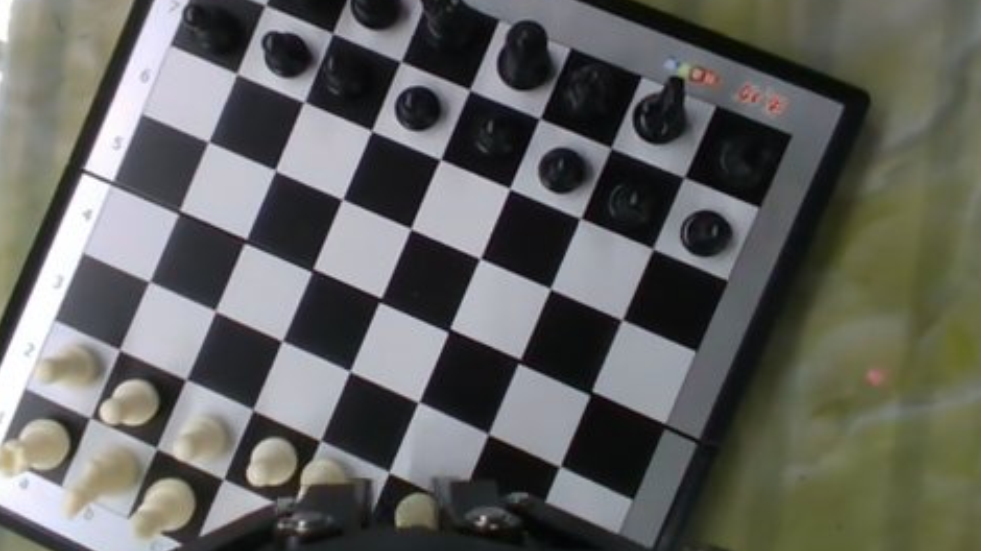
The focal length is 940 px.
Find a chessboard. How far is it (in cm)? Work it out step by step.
Location: (445, 190)
Edges: (73, 158), (722, 431)
Size in pixels = √((722 - 73)² + (431 - 158)²) = 704 px
Physical size ≈ 20.7 cm
Depth = focal length × physical size / size in pixels = 940 × 20.7 / 704 = 27.6 cm
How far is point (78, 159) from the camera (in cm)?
28.8
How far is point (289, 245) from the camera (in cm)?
27.9
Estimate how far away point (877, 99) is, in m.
0.280
